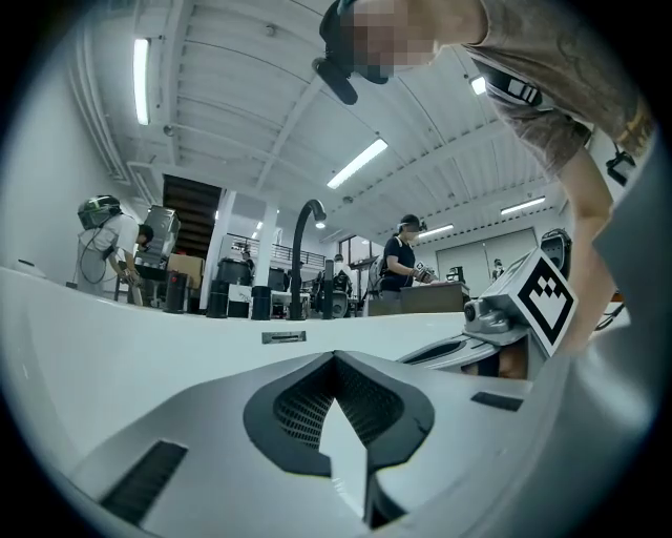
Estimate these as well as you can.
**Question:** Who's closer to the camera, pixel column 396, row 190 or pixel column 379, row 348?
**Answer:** pixel column 379, row 348

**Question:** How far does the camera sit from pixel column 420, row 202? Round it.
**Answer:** 334 centimeters

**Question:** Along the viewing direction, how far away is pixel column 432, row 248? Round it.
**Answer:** 551 centimeters

